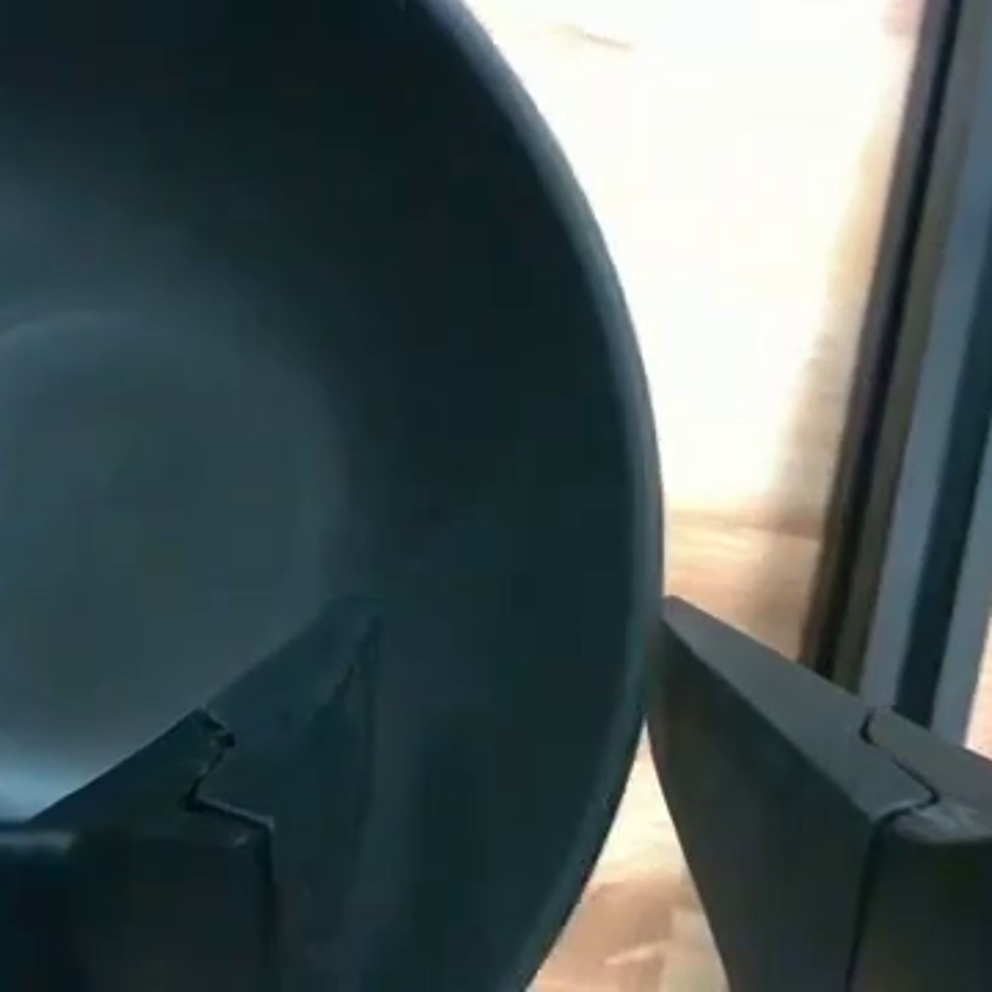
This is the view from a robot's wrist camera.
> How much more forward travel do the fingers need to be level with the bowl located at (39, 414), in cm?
Looking down the gripper's axis, the fingertips are behind the bowl located at (39, 414) by 5.1 cm.
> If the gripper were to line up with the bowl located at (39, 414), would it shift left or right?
With the gripper as reference, the bowl located at (39, 414) sits to the left.
